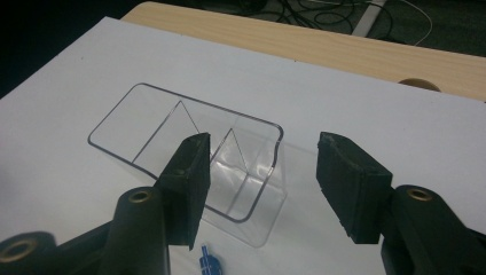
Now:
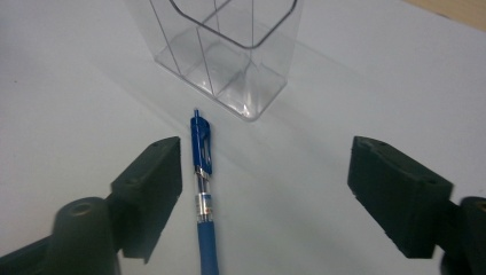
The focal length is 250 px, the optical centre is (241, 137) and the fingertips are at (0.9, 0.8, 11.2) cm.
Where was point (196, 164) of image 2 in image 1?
out of view
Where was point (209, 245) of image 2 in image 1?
out of view
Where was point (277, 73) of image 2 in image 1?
[275, 185]
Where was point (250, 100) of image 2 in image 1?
[255, 225]
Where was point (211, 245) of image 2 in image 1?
out of view
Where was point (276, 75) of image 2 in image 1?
[274, 187]
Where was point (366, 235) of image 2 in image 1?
out of view
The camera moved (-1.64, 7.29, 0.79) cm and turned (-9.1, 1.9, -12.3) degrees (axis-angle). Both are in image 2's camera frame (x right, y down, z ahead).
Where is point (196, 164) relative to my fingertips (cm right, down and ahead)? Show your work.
In image 1: out of view, so can't triangulate
Estimated depth: about 19.3 cm
Right of the camera = (x - centre x) * depth / focal length = (196 - 241) * 19.3 / 250 = -3.5 cm
Down from the camera = (y - centre y) * depth / focal length = (164 - 137) * 19.3 / 250 = 2.1 cm
Offset = (right, down, depth) - fingertips = (-3.5, 2.1, 19.3) - (0.9, 0.8, 11.2) = (-4.4, 1.3, 8.1) cm
Between the fingers? no
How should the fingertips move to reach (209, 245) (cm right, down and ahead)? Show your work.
In image 1: out of view, so can't triangulate
Estimated depth: about 16.5 cm
Right of the camera = (x - centre x) * depth / focal length = (209 - 241) * 16.5 / 250 = -2.1 cm
Down from the camera = (y - centre y) * depth / focal length = (245 - 137) * 16.5 / 250 = 7.1 cm
Offset = (right, down, depth) - fingertips = (-2.1, 7.1, 16.5) - (0.9, 0.8, 11.2) = (-3.0, 6.3, 5.3) cm
Between the fingers? no
